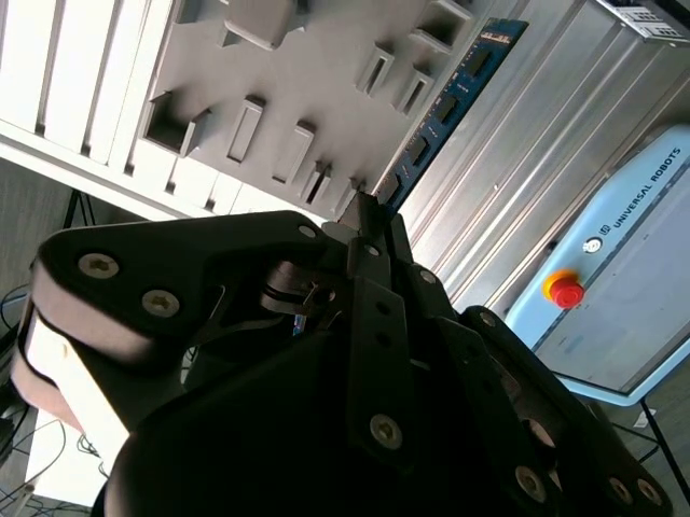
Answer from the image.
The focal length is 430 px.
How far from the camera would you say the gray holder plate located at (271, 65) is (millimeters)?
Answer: Approx. 345 mm
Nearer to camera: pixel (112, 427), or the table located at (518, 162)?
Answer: Pixel (112, 427)
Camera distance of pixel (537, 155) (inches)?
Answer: Approx. 15.5 in
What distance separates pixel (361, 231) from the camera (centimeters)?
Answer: Approx. 14.2 cm
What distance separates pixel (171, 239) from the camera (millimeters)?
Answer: Approx. 90 mm
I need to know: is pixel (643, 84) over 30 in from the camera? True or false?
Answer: False
